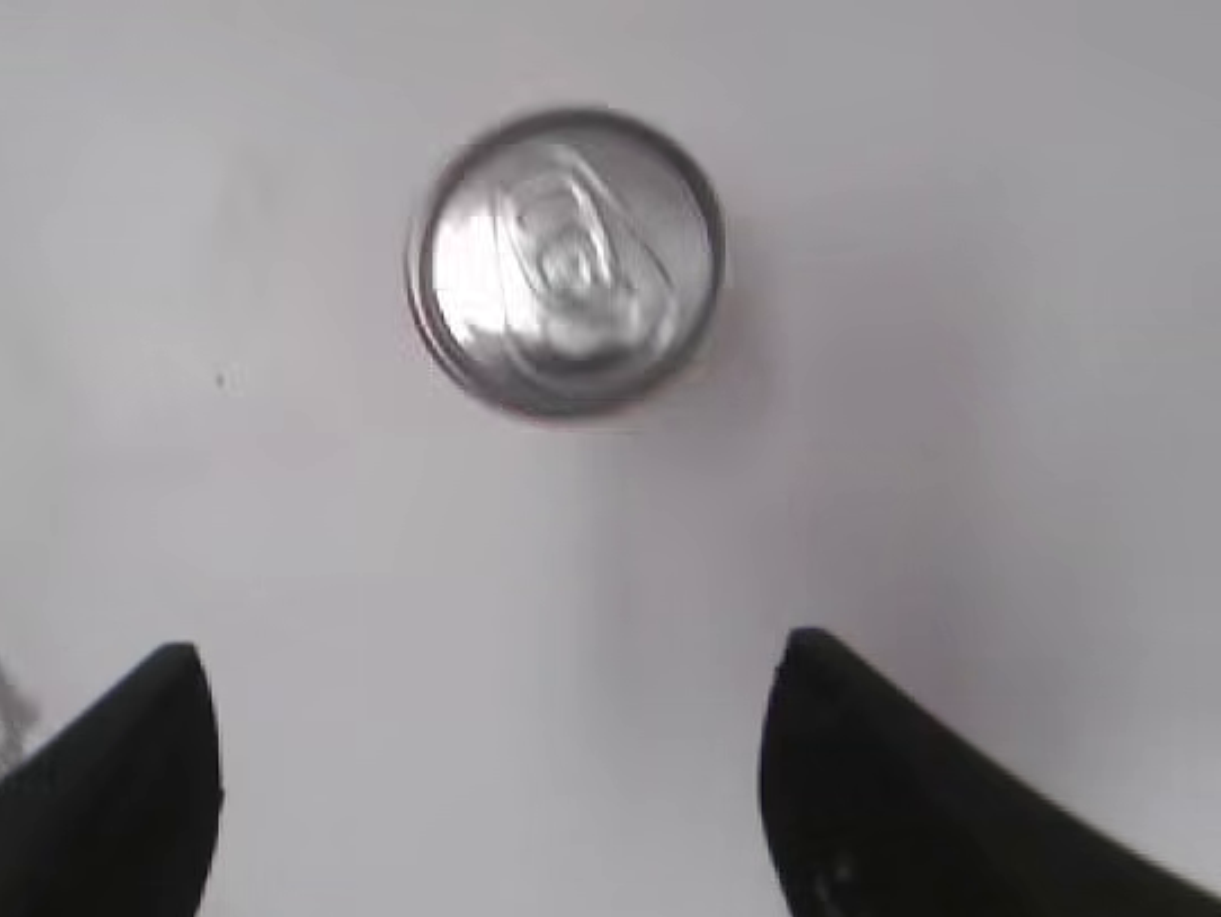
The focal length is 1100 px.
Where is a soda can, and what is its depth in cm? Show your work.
Pixel: (566, 257)
Edges: (496, 407), (639, 121)
Apparent span = sqrt((639 - 496)^2 + (407 - 121)^2) = 320 px
Actual span ≈ 5.5 cm
Distance from the camera = focal length * actual span / apparent span = 1100 * 5.5 / 320 = 18.9 cm
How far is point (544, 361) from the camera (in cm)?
18.4
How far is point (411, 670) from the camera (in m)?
0.34
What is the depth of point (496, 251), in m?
0.18
